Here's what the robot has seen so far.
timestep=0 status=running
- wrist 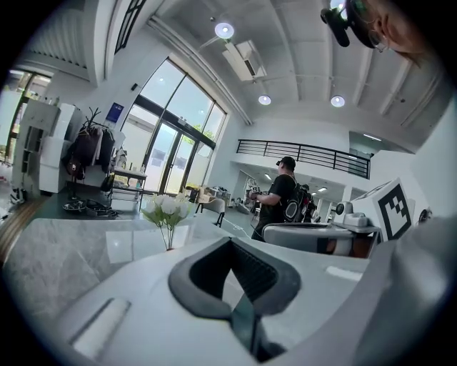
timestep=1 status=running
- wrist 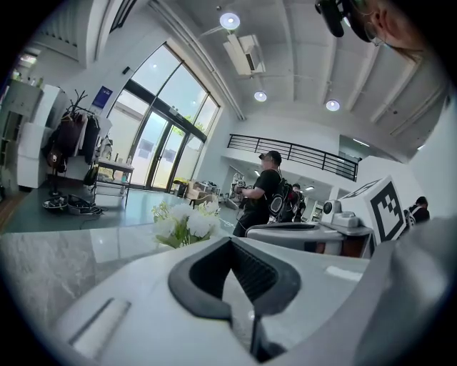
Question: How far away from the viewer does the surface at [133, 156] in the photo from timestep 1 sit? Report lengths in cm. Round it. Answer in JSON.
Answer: {"answer_cm": 228}

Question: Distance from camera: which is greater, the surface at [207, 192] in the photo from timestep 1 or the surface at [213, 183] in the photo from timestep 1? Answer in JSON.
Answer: {"answer": "surface at [213, 183] in the photo from timestep 1"}

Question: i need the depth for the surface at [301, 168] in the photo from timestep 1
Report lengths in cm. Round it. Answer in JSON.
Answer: {"answer_cm": 370}

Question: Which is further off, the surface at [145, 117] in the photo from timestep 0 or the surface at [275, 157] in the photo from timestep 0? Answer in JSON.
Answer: {"answer": "surface at [275, 157] in the photo from timestep 0"}

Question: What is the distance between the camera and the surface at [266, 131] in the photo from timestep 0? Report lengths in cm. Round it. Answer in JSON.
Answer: {"answer_cm": 468}

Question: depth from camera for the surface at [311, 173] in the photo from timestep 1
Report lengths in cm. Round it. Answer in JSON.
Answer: {"answer_cm": 351}

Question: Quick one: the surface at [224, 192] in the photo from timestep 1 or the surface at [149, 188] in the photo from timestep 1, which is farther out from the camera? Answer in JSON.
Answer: {"answer": "surface at [224, 192] in the photo from timestep 1"}

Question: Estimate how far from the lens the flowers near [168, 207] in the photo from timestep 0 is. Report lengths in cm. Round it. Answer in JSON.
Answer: {"answer_cm": 28}

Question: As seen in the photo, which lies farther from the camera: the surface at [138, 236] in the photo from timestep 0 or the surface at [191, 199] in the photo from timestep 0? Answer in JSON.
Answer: {"answer": "surface at [191, 199] in the photo from timestep 0"}

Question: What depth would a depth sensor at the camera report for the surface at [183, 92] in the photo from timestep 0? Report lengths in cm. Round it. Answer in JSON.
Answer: {"answer_cm": 287}

